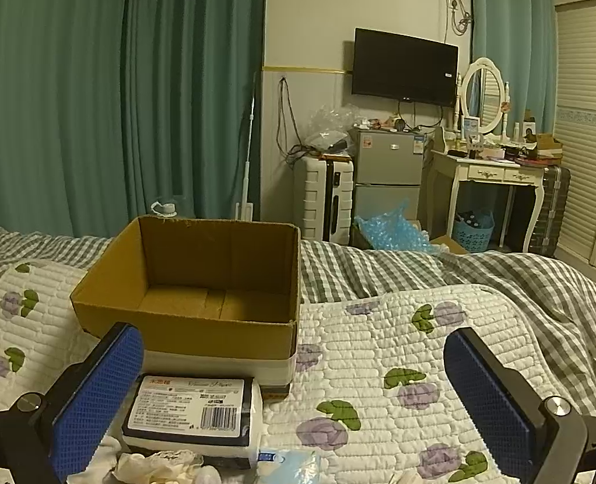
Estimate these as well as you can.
[request] How much further from the camera does the grey checked blanket seen at (x=472, y=274) appear to be than the pale blue packet seen at (x=291, y=479) in meters? Just the number.
[reply] 0.26
[request] what is distance of the dressing table seen at (x=489, y=175) to the camera
Answer in meters. Just the number.
[reply] 1.88
[request] Depth check: is the wrapped tissue pack seen at (x=195, y=409) in front of the small fridge seen at (x=384, y=175) from the camera's point of view?
[reply] yep
[request] I'm checking: the spot at pixel (x=563, y=305) further than 0.2 m from the camera?
[reply] yep
[request] Which is the closer of the two, the spot at pixel (x=353, y=59) or the spot at pixel (x=332, y=365)?
[reply] spot at pixel (x=332, y=365)
[request] Please tell me the depth of the spot at pixel (x=355, y=184) as seen from the camera. Answer in meters. Just the number.
[reply] 1.90
